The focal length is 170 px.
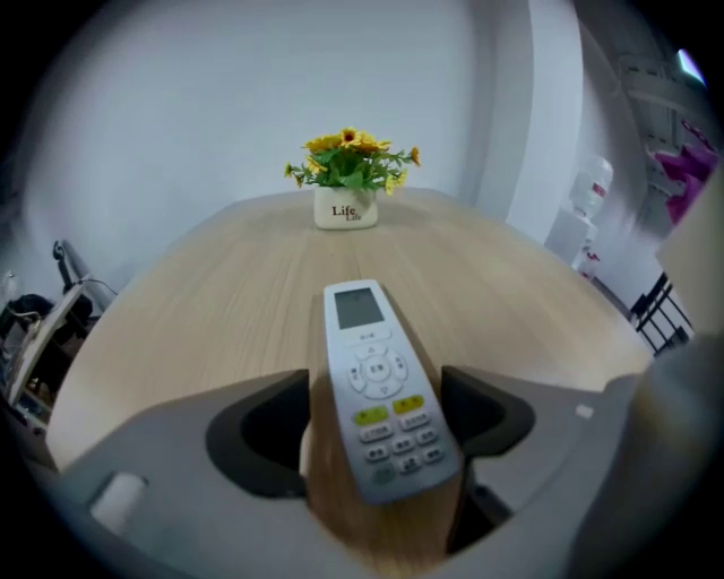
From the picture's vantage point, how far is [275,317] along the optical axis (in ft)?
0.439

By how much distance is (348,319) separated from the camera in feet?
0.387

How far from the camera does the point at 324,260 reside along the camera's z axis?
20.3 centimetres

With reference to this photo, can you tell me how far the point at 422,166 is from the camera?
65.4 cm

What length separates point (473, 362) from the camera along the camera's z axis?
0.104m

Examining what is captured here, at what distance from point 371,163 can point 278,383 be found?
0.285 m

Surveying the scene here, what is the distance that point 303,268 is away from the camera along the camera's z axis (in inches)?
7.45

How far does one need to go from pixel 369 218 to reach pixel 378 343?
231 millimetres

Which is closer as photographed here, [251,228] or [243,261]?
[243,261]

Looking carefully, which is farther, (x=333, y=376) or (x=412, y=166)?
(x=412, y=166)

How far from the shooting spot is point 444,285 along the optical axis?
169 millimetres

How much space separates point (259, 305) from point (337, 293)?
7.6cm

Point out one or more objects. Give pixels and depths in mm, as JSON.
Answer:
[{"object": "remote", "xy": [377, 380], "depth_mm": 83}]

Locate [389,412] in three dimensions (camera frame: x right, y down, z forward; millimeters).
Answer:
(12, 60, 71)

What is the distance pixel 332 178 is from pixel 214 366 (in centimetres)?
27.1

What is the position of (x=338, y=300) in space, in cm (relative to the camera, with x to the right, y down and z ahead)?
(-2.1, 1.0, 13.3)

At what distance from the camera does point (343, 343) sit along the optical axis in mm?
103

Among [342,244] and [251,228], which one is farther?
[251,228]
